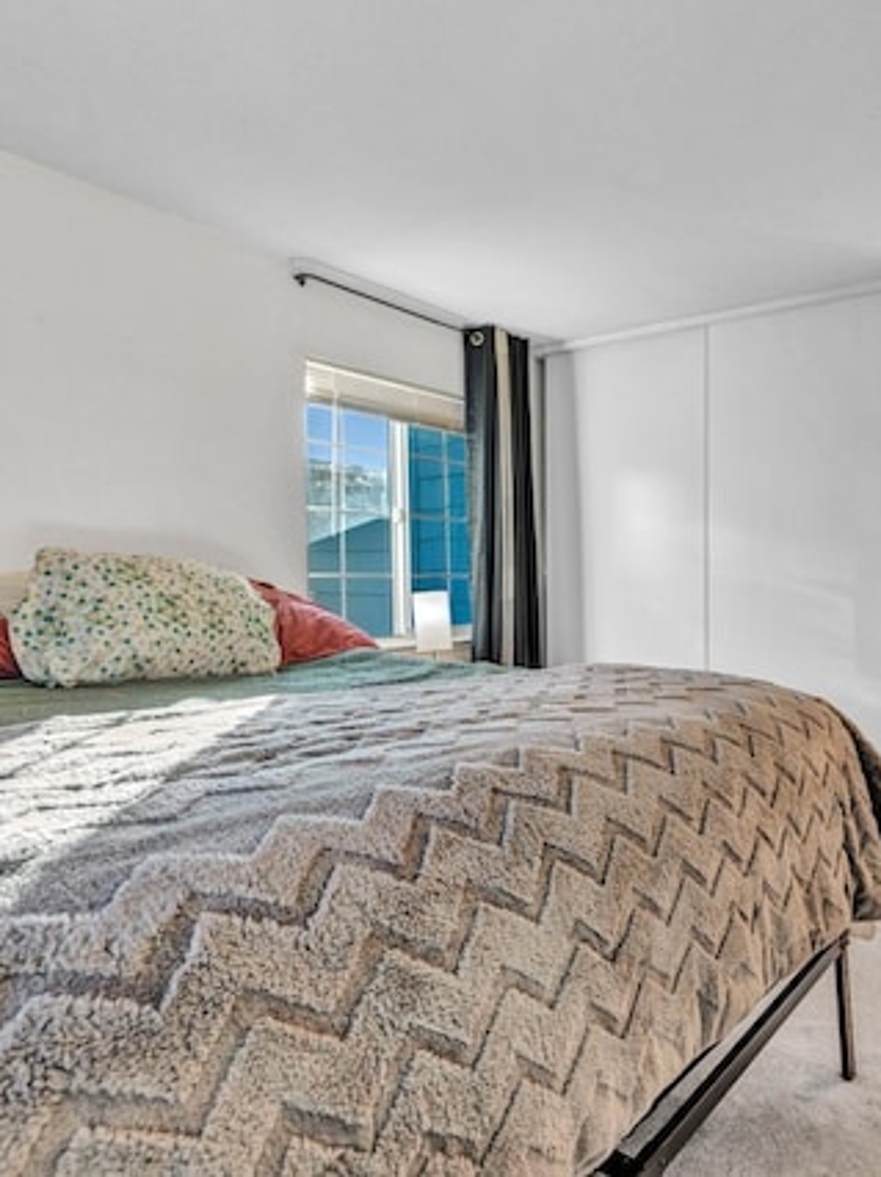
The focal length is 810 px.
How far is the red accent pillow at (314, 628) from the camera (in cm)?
242.8
